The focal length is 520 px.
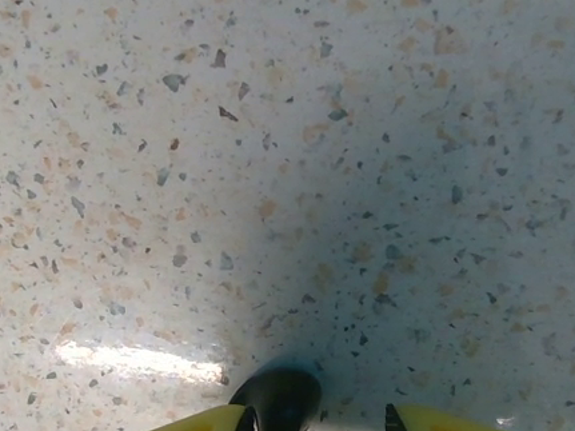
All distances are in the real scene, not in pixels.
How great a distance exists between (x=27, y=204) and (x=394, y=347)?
81 mm

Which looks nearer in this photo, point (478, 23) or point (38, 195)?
point (478, 23)

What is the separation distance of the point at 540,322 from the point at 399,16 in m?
0.062

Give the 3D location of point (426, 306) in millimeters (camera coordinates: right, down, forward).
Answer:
(27, 18, 99)

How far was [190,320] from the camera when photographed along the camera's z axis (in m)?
0.108

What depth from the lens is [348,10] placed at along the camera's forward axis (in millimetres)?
93

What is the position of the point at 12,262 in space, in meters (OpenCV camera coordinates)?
(-0.059, 0.010, 0.113)

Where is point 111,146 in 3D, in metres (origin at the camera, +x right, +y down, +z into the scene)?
(-0.035, -0.014, 0.105)

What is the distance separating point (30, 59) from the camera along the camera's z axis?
0.346 feet

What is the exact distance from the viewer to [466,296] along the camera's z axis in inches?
3.83

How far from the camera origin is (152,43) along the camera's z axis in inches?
3.96

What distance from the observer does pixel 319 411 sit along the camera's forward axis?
0.349 feet

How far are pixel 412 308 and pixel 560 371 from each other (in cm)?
3.1

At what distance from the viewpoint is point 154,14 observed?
10.0 cm

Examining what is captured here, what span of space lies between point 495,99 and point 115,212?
0.076 meters

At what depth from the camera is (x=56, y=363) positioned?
11.6cm

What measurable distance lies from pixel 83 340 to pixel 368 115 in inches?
3.01

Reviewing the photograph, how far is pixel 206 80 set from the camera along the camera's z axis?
0.327 ft
